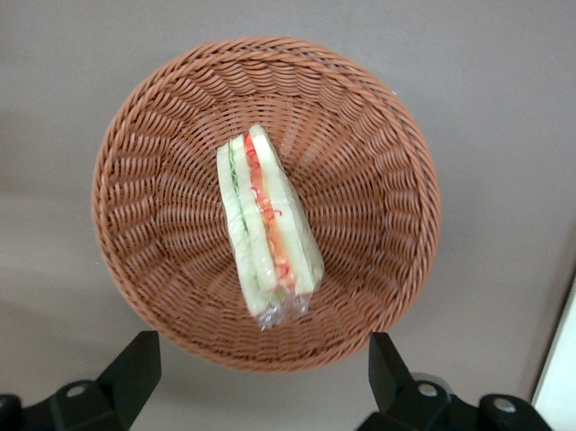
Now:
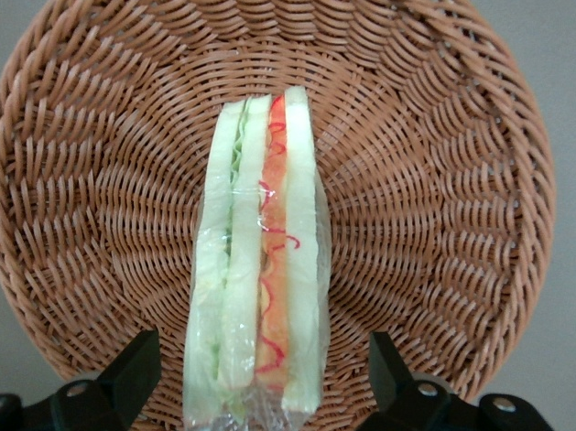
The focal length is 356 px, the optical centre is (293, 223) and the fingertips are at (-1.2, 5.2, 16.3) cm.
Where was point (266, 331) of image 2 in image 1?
[277, 261]
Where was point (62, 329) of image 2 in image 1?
[151, 299]
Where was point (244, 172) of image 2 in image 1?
[241, 185]
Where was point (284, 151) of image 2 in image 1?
[259, 165]
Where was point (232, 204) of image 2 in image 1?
[240, 205]
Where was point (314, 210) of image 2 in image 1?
[284, 192]
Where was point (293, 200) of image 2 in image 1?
[271, 191]
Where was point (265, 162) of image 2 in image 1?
[250, 175]
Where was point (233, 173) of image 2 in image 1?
[236, 187]
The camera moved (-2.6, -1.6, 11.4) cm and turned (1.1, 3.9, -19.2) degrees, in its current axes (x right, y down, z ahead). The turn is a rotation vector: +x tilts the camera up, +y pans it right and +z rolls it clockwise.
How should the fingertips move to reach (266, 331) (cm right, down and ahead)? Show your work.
In image 1: (277, 261)
Lens distortion: small
With the camera's turn undone = (277, 261) rotated by (-1.1, -3.9, 19.2) degrees = (240, 257)
Disparity in y = 257 - 331 = -74 px
Pixels from centre = 257 - 223 = 34 px
Depth = (focal length * move down - pixels from centre * move ahead) / disparity = (356 * (-1.6) - 34 * 11.4) / (-74) = (-569.6 - 387.6) / (-74) = -957.2 / (-74) = 12.9 cm
Right of the camera = (x - centre x) * depth / focal length = (266 - 293) * 12.9 / 356 = -1.0 cm
Down from the camera = (y - centre y) * depth / focal length = (331 - 223) * 12.9 / 356 = 3.9 cm
Offset = (right, down, depth) - fingertips = (-1.0, 3.9, 12.9) - (-1.2, 5.2, 16.3) = (0.2, -1.3, -3.4) cm
Between the fingers? no
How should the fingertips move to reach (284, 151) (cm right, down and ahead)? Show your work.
In image 1: (259, 165)
Lens distortion: small, but the point shifts too little to triangulate reliably
Depth: about 15.6 cm
Right of the camera = (x - centre x) * depth / focal length = (284 - 293) * 15.6 / 356 = -0.4 cm
Down from the camera = (y - centre y) * depth / focal length = (151 - 223) * 15.6 / 356 = -3.2 cm
Offset = (right, down, depth) - fingertips = (-0.4, -3.2, 15.6) - (-1.2, 5.2, 16.3) = (0.8, -8.4, -0.7) cm
Between the fingers? no
